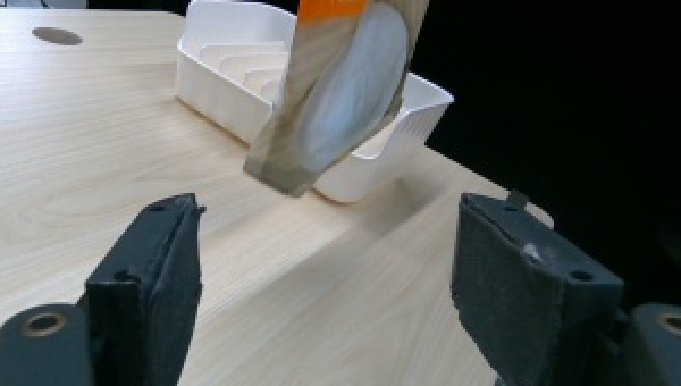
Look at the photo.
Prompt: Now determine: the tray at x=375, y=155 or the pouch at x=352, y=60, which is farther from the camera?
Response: tray

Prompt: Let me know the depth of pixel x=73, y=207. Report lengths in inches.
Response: 11.3

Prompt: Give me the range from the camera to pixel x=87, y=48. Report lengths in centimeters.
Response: 49.7

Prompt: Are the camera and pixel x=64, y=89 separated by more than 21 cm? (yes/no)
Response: yes

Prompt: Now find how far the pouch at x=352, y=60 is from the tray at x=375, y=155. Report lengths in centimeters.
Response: 15.5

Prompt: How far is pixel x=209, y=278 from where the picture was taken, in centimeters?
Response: 28.2

